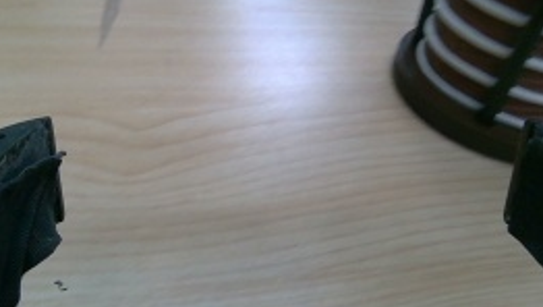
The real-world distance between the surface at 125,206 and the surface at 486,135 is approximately six inches.
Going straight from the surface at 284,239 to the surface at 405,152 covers three inches.
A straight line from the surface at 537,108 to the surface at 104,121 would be seven inches long.
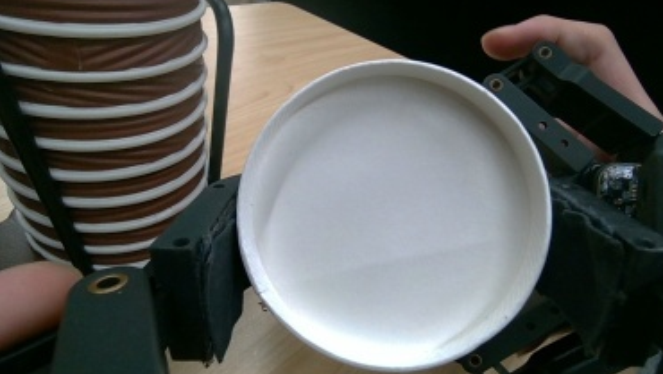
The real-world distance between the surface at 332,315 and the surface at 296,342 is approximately four inches.
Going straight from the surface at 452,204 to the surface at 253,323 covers five inches.
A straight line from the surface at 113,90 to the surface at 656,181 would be seven inches long.
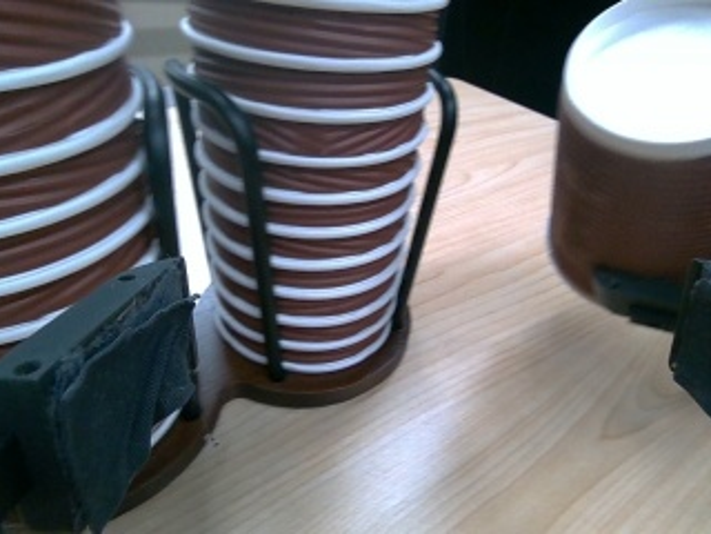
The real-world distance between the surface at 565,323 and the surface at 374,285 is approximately five inches.
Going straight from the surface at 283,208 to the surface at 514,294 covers seven inches.
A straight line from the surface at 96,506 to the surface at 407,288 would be seven inches long.
